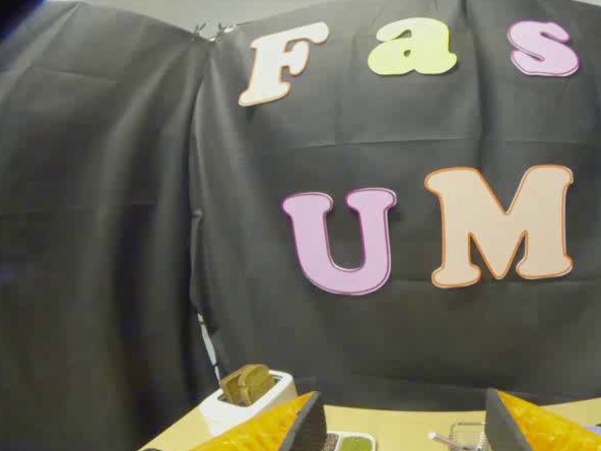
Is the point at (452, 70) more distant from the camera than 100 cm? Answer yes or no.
no
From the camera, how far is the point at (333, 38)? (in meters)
0.839
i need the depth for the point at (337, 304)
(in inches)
32.6
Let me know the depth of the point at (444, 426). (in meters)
0.542
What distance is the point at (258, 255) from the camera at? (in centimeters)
92.7
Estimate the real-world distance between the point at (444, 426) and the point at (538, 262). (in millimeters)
486
